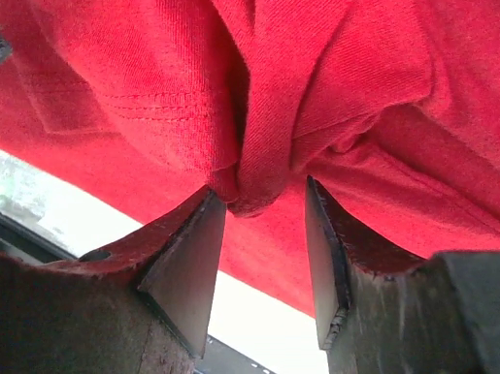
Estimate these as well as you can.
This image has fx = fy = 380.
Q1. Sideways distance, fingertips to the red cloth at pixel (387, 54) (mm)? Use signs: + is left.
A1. -36

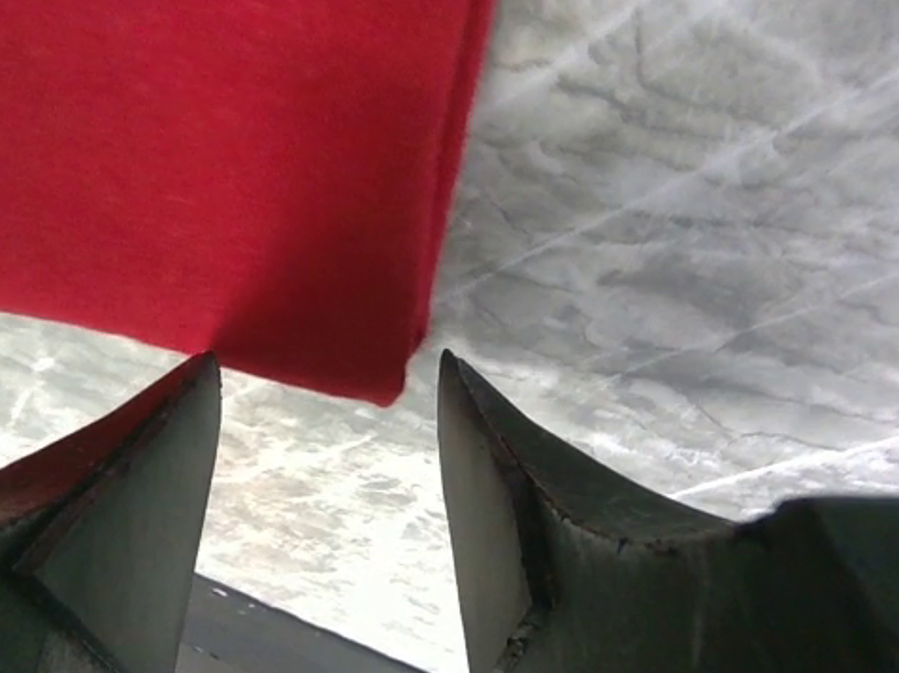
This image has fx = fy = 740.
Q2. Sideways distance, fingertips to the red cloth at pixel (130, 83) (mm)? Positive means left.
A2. 33

